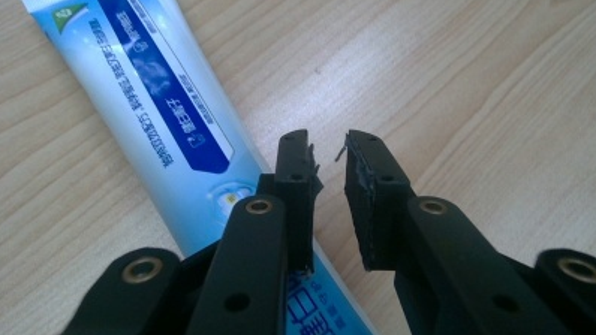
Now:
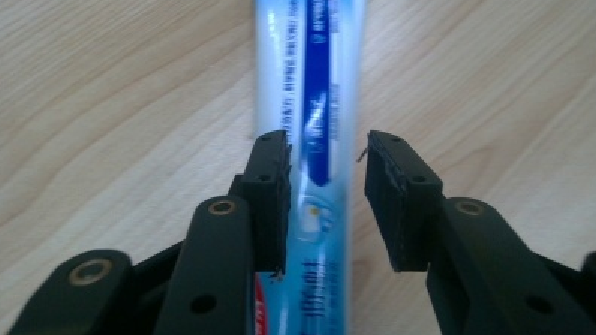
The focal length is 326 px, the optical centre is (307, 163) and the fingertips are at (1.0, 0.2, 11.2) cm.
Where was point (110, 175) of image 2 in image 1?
out of view
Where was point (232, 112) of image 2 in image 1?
[77, 152]
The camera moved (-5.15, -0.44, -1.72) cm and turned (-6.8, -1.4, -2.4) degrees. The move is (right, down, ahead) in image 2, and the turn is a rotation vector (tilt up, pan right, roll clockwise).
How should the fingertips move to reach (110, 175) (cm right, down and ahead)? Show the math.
Match in image 1: out of view, so can't triangulate
Depth ≈ 14.1 cm
Right of the camera = (x − centre x) × depth / focal length = (110 − 307) × 14.1 / 326 = -8.5 cm
Down from the camera = (y − centre y) × depth / focal length = (175 − 163) × 14.1 / 326 = 0.5 cm
Offset = (right, down, depth) − fingertips = (-8.5, 0.5, 14.1) − (1.0, 0.2, 11.2) = (-9.5, 0.3, 2.9) cm
If I closed now, would that point be between the fingertips? no
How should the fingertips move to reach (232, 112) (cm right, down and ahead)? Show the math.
Match in image 1: (77, 152)
Lens distortion: small
Without the rotation = (77, 152) rotated by (6.8, 1.4, 2.4) degrees = (87, 104)
Parallax in x = 87 − 232 = -145 px
Pixels from centre = 87 − 307 = -220 px
Depth = (focal length × move right − pixels from centre × move ahead) / parallax = (326 × (-5.15) − (-220) × (-1.72)) / (-145) = (-1678.9 − 378.4) / (-145) = -2057.3 / (-145) = 14.2 cm
Right of the camera = (x − centre x) × depth / focal length = (232 − 307) × 14.2 / 326 = -3.3 cm
Down from the camera = (y − centre y) × depth / focal length = (112 − 163) × 14.2 / 326 = -2.2 cm
Offset = (right, down, depth) − fingertips = (-3.3, -2.2, 14.2) − (1.0, 0.2, 11.2) = (-4.3, -2.4, 3.0) cm
If I closed now, would that point be between the fingertips? no
